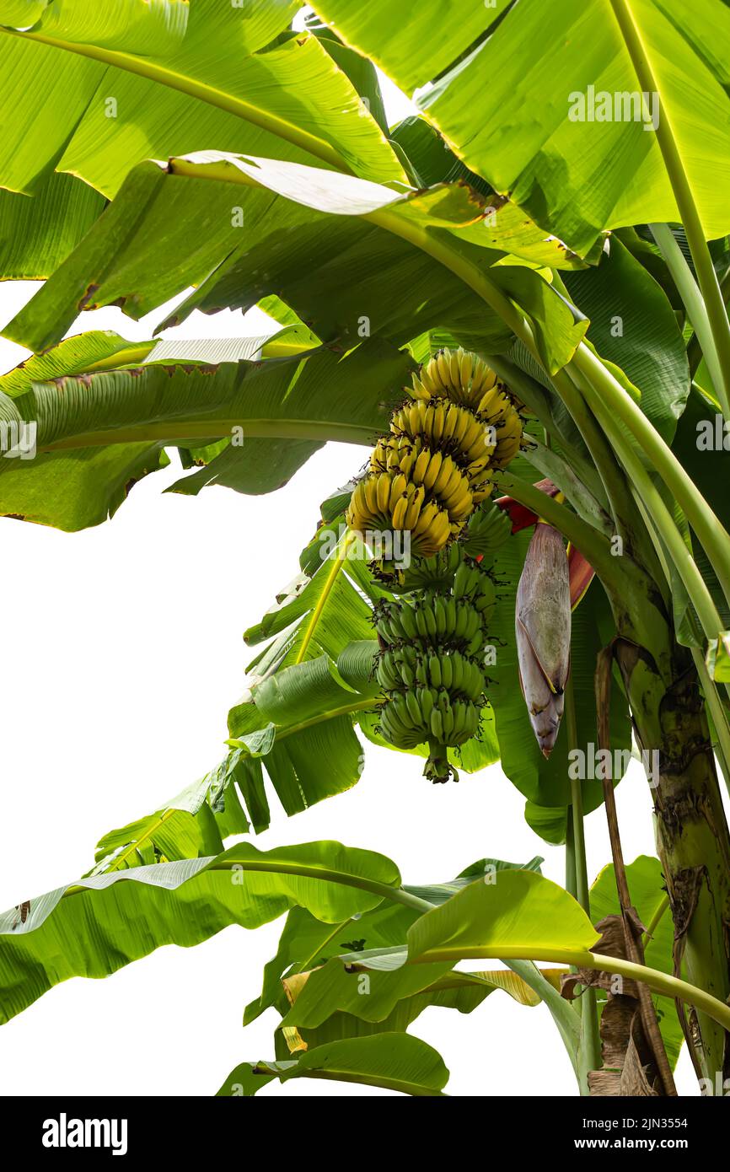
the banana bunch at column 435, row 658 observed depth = 3.00 metres
